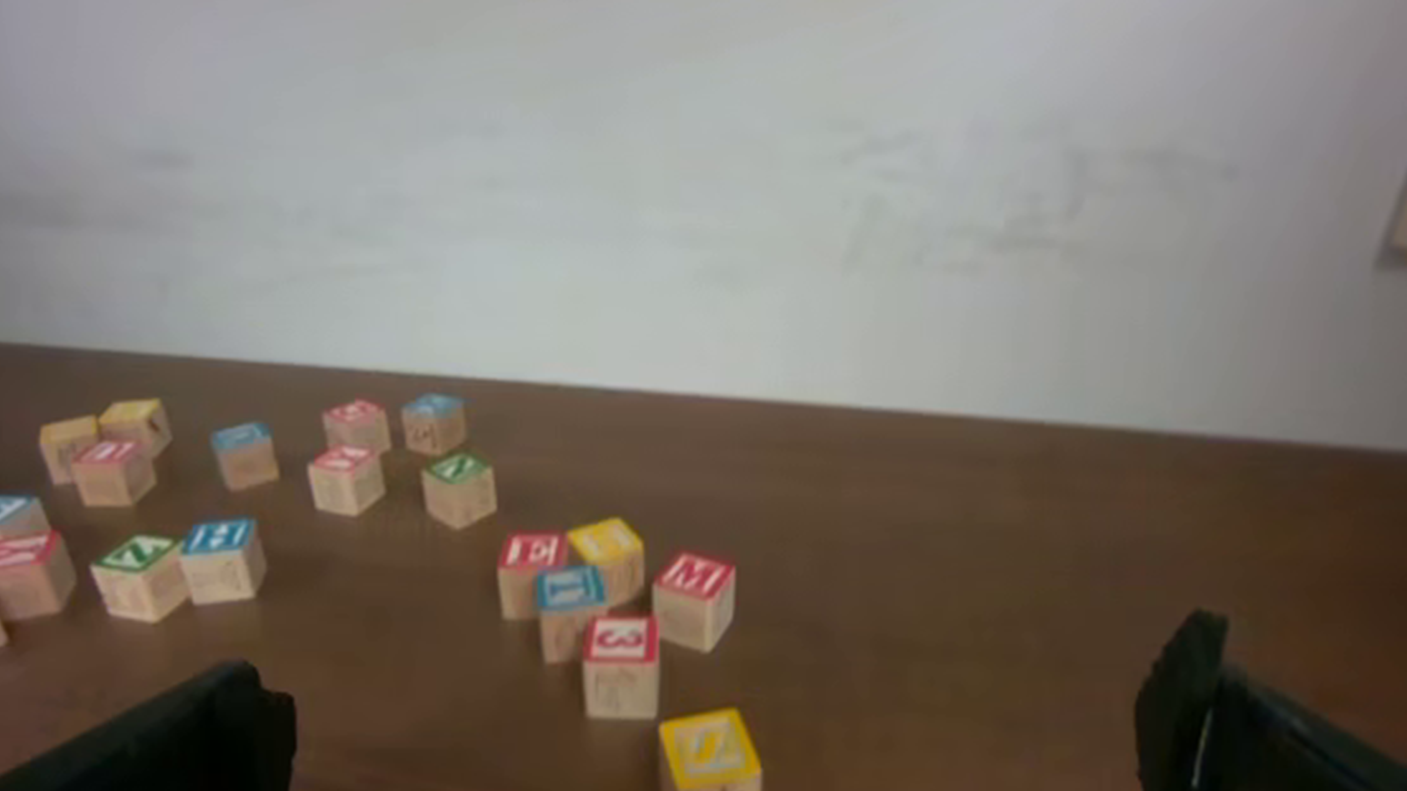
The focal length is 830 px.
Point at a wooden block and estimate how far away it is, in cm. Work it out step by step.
Pixel: (711, 769)
Endpoints: (662, 787), (759, 767)
Apparent span = √((759 - 662)² + (787 - 767)²) = 99 px
True span ≈ 3.4 cm
Distance = focal length × true span / apparent span = 830 × 3.4 / 99 = 28.5 cm
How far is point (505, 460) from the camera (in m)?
0.560
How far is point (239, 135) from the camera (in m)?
0.637
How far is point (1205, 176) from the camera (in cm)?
52.5
